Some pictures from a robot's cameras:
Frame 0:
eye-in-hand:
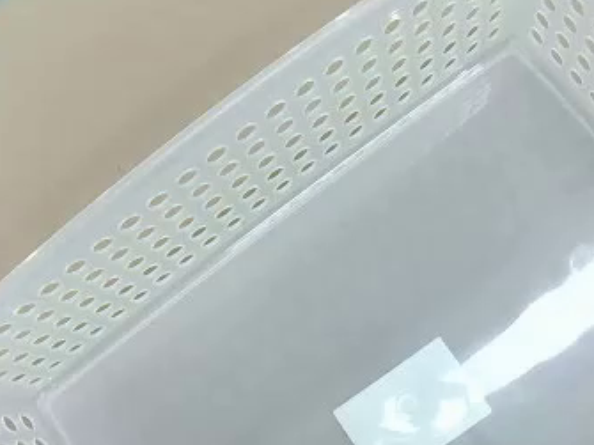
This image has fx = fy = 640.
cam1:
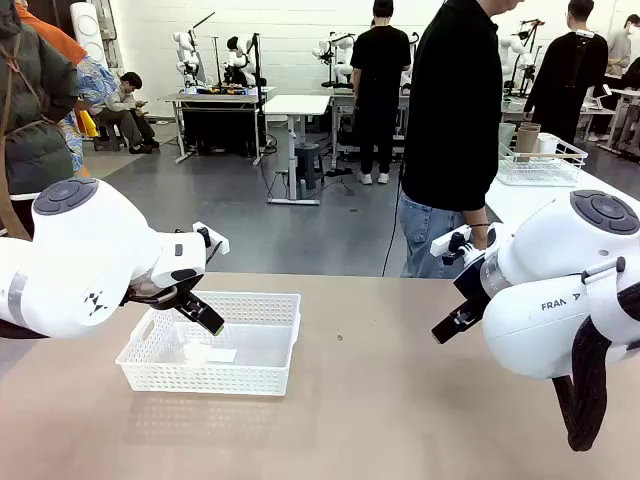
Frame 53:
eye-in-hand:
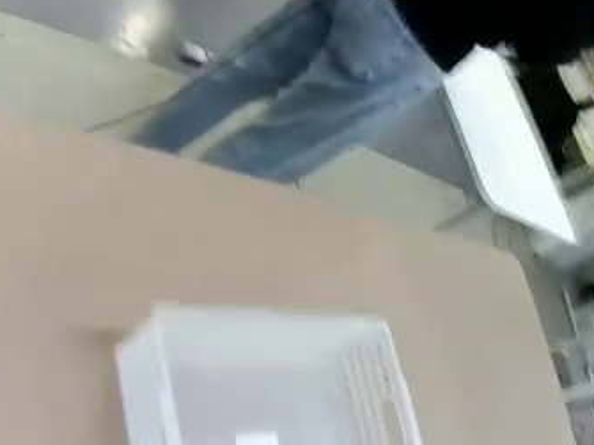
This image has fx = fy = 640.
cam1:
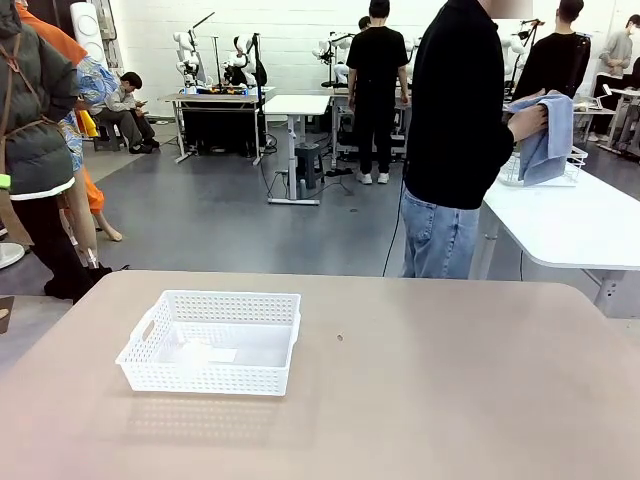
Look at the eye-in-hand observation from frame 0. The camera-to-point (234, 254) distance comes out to 25.8 cm.
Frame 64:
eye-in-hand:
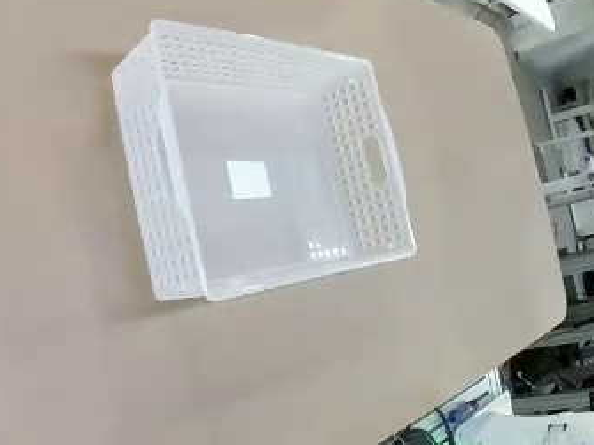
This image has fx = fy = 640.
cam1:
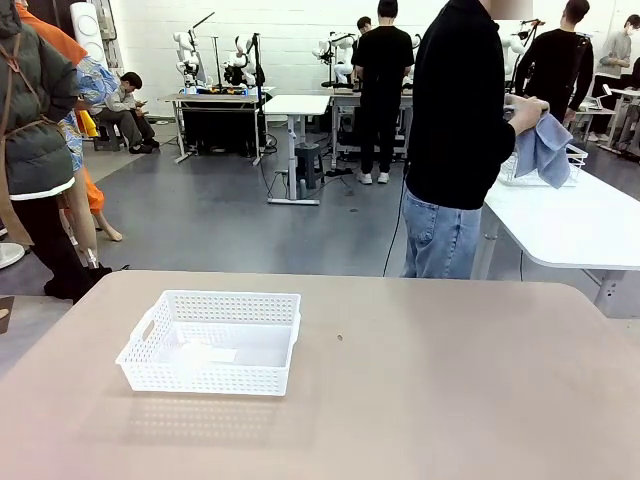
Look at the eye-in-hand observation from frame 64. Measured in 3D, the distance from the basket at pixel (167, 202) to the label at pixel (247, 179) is 15.2 cm.
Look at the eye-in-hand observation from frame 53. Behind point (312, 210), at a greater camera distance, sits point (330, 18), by 47.8 cm.
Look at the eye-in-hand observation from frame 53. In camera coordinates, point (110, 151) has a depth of 57.3 cm.
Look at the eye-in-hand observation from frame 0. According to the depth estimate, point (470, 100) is 25.7 cm from the camera.
